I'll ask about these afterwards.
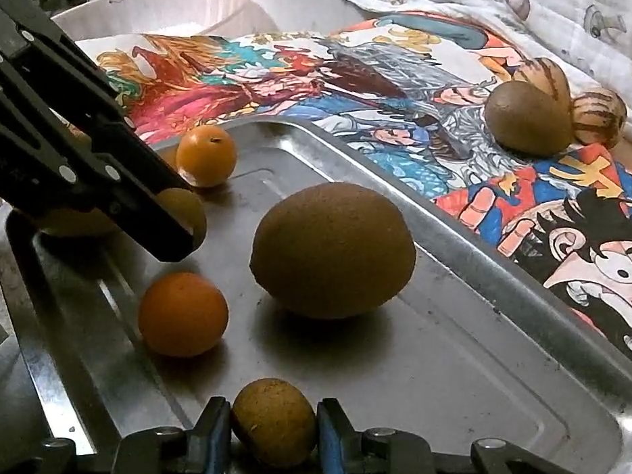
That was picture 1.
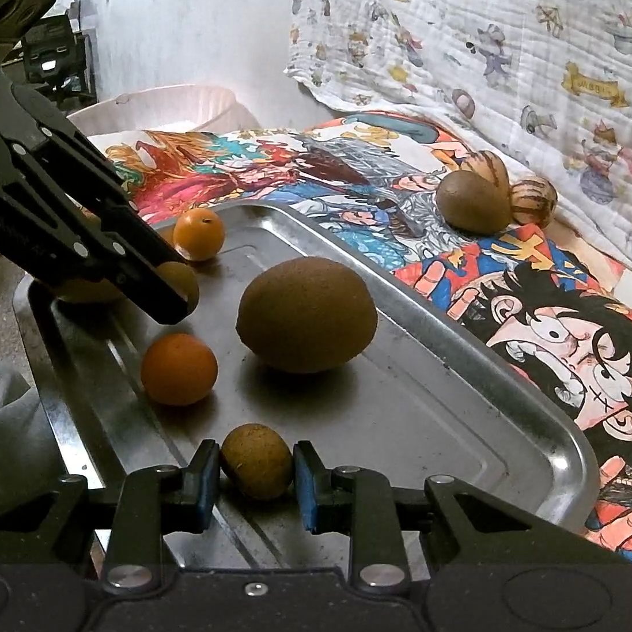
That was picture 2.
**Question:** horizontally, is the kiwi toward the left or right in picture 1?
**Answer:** right

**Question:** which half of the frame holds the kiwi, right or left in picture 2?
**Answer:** right

